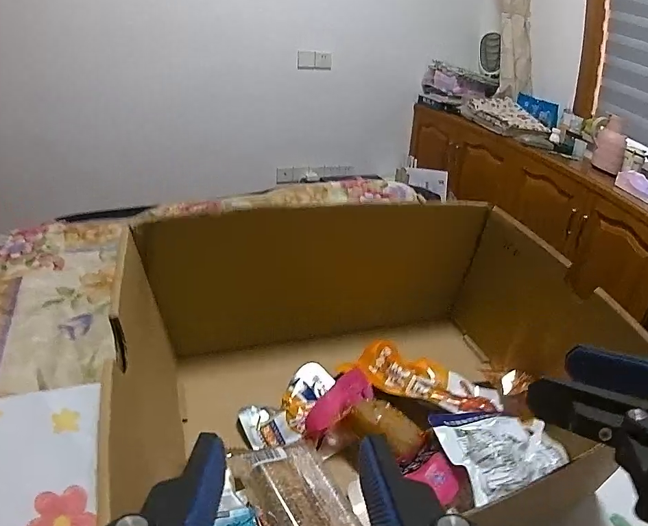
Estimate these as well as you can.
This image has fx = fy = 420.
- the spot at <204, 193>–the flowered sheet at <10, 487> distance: 193.1 cm
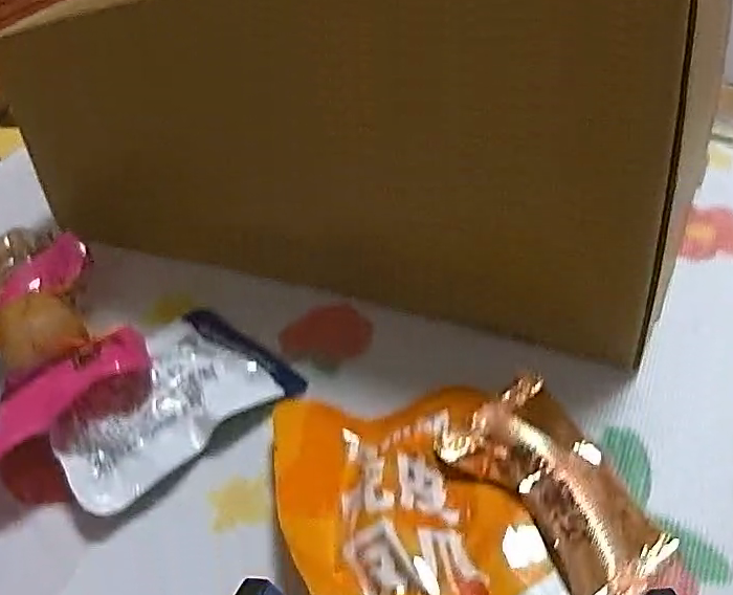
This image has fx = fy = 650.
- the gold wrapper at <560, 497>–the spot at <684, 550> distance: 3.8 cm
